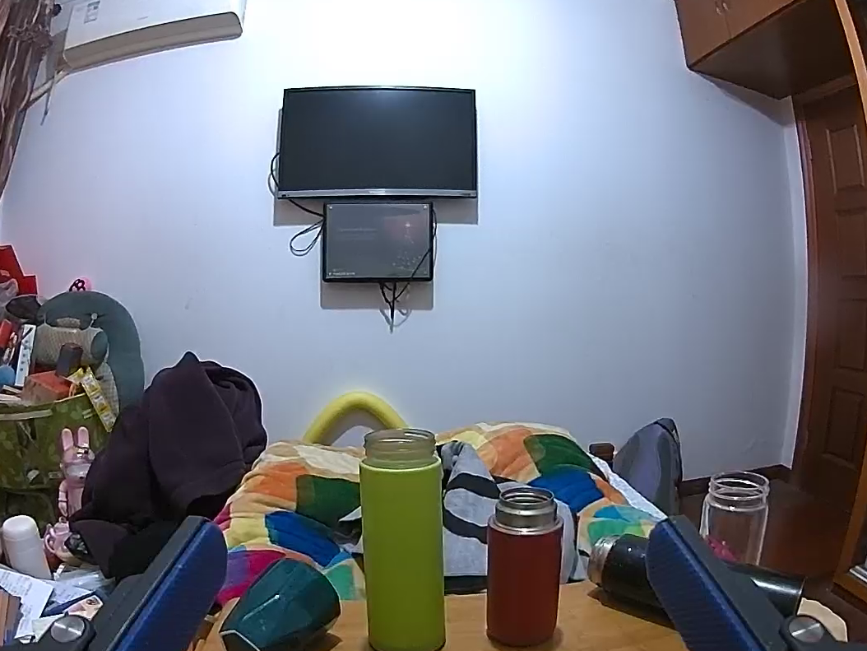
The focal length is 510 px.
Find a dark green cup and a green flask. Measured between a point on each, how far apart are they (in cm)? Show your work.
Dark green cup: pixel (289, 608), depth ≈ 34.5 cm
Green flask: pixel (398, 471), depth ≈ 35.0 cm
Offset in the image plane ≈ 13.9 cm
Depth offset = 35.0 - 34.5 = 0.5 cm
Straight-line distance = √(offset in the image plane² + depth offset²) = √(13.9² + 0.5²) = 13.9 cm
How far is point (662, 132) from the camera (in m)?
1.916
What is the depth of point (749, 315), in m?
2.103
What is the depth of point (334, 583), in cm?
63.8
